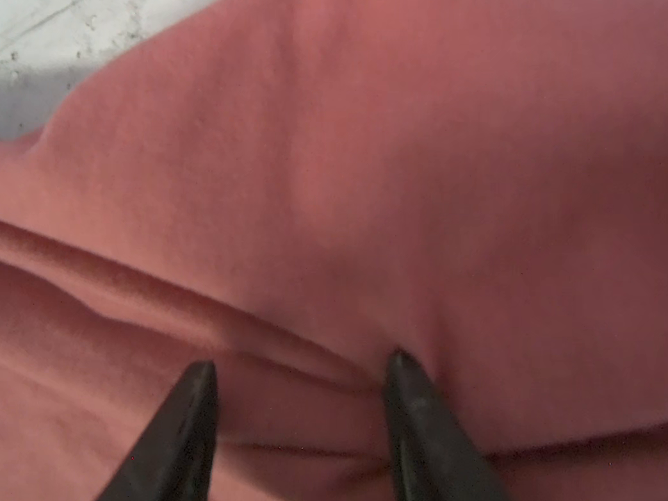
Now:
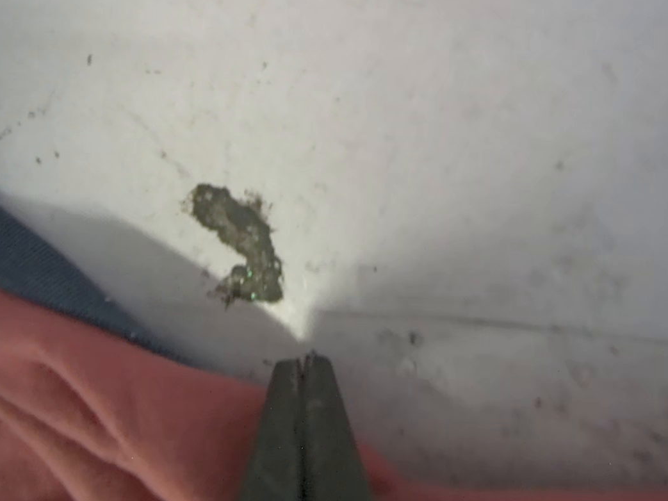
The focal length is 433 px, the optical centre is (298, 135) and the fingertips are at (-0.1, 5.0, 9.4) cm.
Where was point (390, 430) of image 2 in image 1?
[15, 129]
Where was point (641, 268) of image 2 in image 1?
out of view
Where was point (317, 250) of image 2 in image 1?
out of view
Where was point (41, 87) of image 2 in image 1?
out of view
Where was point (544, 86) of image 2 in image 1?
out of view
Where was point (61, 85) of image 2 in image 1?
out of view
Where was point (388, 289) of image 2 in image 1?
out of view
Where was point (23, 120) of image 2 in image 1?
out of view
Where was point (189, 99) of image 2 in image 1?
out of view
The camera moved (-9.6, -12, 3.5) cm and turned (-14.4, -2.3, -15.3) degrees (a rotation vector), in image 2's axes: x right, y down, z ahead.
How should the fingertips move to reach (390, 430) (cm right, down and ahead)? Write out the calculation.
In image 1: (15, 129)
Lens distortion: small
Corrected for the turn = (15, 129) rotated by (14.4, 2.3, 15.3) degrees = (50, -56)
Shift in y = -56 - 430 = -486 px
Pixels from centre = -56 - 135 = -191 px
Depth = (focal length · move down - pixels from centre · move ahead) / shift = (433 · (-12) - (-191) · 3.5) / (-486) = (-5196 - (-668.5)) / (-486) = -4527.5 / (-486) = 9.3 cm
Right of the camera ≈ 2.0 cm
Down from the camera ≈ 5.9 cm
Offset = (right, down, depth) - fingertips = (2.0, 5.9, 9.3) - (-0.1, 5.0, 9.4) = (2.1, 0.9, -0.1) cm
If I closed now, would that point be between the fingertips? maybe
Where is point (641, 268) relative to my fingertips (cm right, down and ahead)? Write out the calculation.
In image 1: out of view, so can't triangulate
Estimated depth ≈ 7.7 cm
Right of the camera ≈ 6.1 cm
Down from the camera ≈ 2.2 cm
Offset = (right, down, depth) - fingertips = (6.1, 2.2, 7.7) - (-0.1, 5.0, 9.4) = (6.2, -2.8, -1.7) cm
If I closed now, would that point be between the fingertips? no
